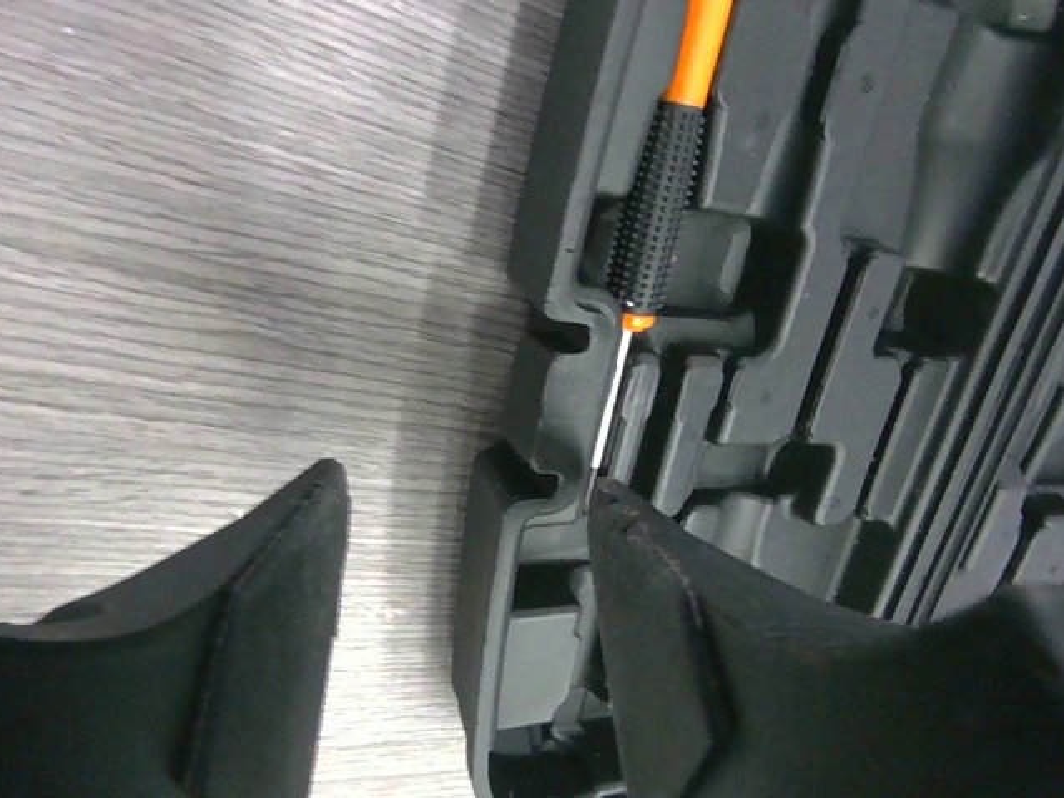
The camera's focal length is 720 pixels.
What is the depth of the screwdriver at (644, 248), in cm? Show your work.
Physical size ≈ 1.3 cm
Endpoints: (614, 241), (674, 256)
Size in pixels = √((674 - 614)² + (256 - 241)²) = 62 px
Distance from the camera = focal length × physical size / size in pixels = 720 × 1.3 / 62 = 15.1 cm
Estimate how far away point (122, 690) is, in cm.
5.4
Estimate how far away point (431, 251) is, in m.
0.159
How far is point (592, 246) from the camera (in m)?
0.149
